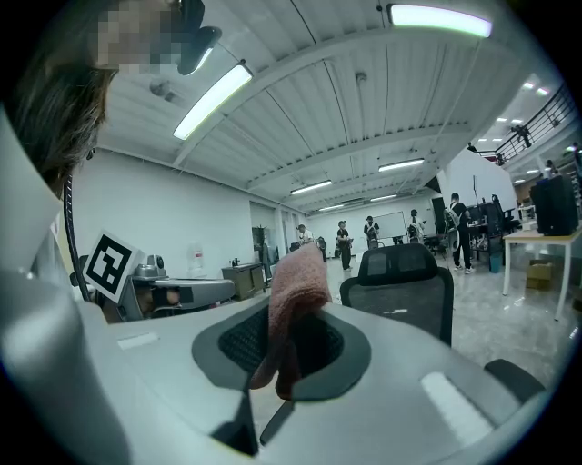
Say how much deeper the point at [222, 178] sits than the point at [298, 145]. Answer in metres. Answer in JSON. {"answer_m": 0.57}
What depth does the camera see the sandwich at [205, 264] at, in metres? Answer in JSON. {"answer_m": null}
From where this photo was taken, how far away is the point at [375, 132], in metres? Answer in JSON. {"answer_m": 2.03}
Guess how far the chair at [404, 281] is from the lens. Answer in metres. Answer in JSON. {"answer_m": 0.48}
